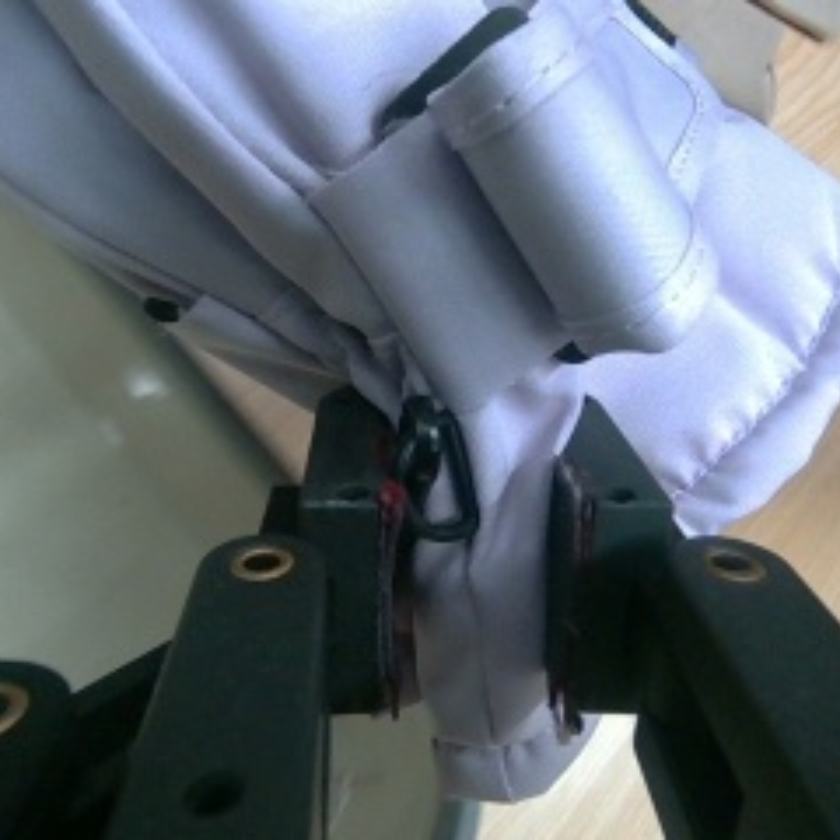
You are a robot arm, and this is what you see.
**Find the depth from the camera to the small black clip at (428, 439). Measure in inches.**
3.3

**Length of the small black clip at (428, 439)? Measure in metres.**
0.017

